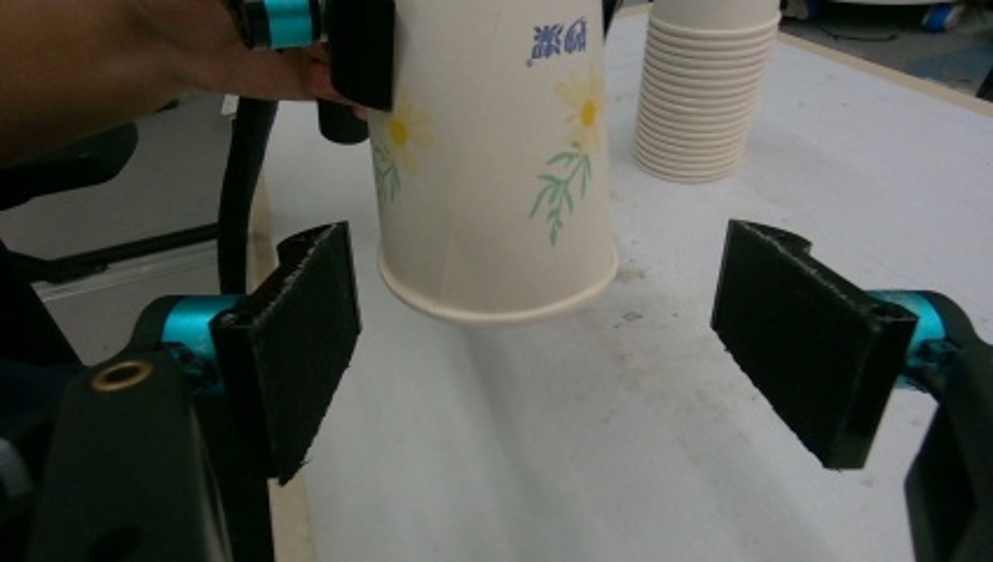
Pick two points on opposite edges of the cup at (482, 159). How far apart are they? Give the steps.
Real size: about 5.3 cm
Opposite edges: (375, 166), (606, 152)
Size in pixels = sqrt((606 - 375)^2 + (166 - 152)^2) = 231 px
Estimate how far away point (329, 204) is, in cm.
34.4
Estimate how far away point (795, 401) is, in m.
0.087
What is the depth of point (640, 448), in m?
0.199
